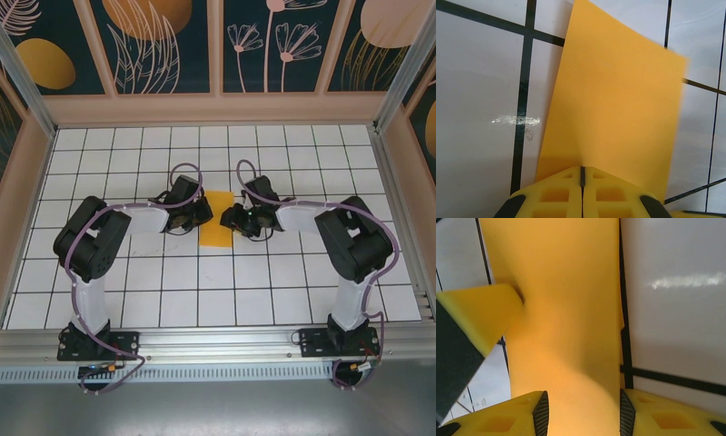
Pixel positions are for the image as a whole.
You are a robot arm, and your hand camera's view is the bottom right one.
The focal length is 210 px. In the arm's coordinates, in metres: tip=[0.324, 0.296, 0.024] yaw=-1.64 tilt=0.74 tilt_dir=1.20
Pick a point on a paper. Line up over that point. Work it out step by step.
Paper: pixel (563, 272)
Where the gripper would land: (597, 390)
Error right in the image: about -0.018 m
Error up in the image: about 0.054 m
Image right, in the arm's axes = (cos(yaw), sin(yaw)) = (cos(-1.64), sin(-1.64)) = (-0.069, -0.998)
Image up, in the arm's axes = (-sin(yaw), cos(yaw)) = (0.998, -0.069)
Move = error right * image right + error up * image up = -0.018 * (-0.069, -0.998) + 0.054 * (0.998, -0.069) = (0.055, 0.014) m
Goal = tip + move = (0.324, 0.296) + (0.055, 0.014) = (0.379, 0.310) m
Distance to move = sqrt(0.055^2 + 0.014^2) = 0.057 m
Lined up already (within 0.02 m)? 0.057 >= 0.02, so no
